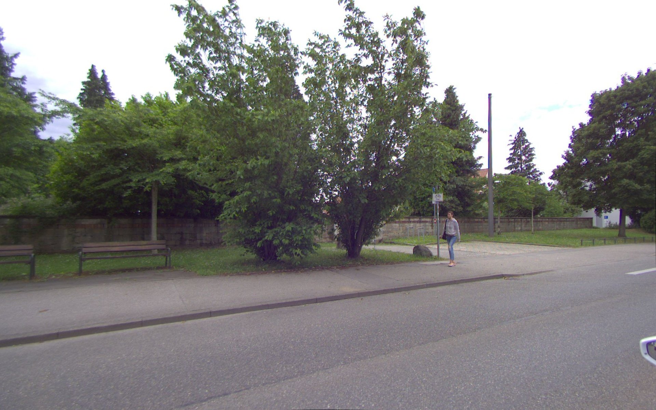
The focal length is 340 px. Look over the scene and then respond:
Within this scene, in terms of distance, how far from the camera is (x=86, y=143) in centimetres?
1000

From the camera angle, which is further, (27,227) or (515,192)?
(515,192)

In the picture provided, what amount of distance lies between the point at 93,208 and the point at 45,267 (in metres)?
5.01

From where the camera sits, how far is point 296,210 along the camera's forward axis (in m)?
9.94

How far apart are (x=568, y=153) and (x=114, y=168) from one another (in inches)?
1136

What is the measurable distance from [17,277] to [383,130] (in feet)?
30.7

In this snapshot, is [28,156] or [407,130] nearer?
[407,130]

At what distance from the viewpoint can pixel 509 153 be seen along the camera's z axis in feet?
113

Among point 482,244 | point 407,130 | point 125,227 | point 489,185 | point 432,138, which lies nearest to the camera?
point 407,130

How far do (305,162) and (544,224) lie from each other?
3325 cm

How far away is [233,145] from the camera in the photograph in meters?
9.39

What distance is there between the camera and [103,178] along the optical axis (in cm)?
1275

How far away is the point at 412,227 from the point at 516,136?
19085mm

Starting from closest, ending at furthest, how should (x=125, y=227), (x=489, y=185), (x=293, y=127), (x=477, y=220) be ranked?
1. (x=293, y=127)
2. (x=125, y=227)
3. (x=489, y=185)
4. (x=477, y=220)

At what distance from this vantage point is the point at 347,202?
1070 centimetres

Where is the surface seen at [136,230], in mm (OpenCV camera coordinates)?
(-7923, 899, 13745)

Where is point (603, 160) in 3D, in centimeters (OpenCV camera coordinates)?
(1943, -320, 2397)

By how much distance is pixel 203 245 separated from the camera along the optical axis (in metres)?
15.1

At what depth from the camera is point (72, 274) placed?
8262mm

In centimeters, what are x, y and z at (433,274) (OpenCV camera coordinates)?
(279, 173, 912)

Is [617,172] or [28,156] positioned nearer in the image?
[28,156]

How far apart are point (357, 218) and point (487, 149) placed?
47.7 feet

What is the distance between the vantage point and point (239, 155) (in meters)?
9.09
